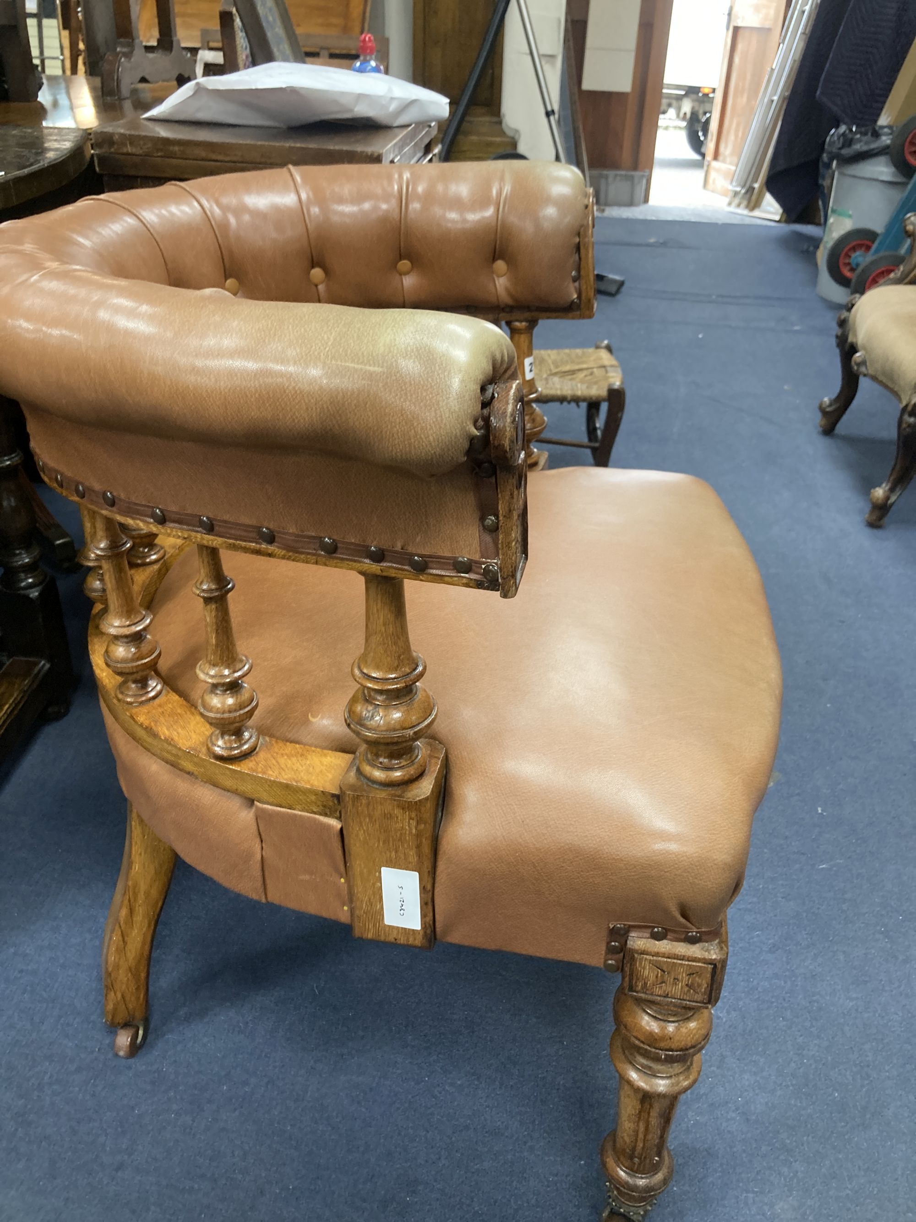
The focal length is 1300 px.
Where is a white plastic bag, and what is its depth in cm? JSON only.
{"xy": [302, 98], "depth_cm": 182.2}
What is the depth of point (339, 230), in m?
1.364
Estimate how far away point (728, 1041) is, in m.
1.405
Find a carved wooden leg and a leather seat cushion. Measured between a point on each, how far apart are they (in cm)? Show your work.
Carved wooden leg: at (133, 933), depth ≈ 134.2 cm
Leather seat cushion: at (528, 713), depth ≈ 107.3 cm
Offset in the image plane ≈ 46.3 cm
Depth offset = 134.2 - 107.3 = 26.9 cm
Total distance = sqrt(offset in the image plane^2 + depth offset^2) = sqrt(46.3^2 + 26.9^2) = 53.5 cm
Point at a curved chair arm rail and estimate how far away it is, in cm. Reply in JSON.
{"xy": [370, 551], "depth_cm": 91.7}
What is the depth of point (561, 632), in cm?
115.6
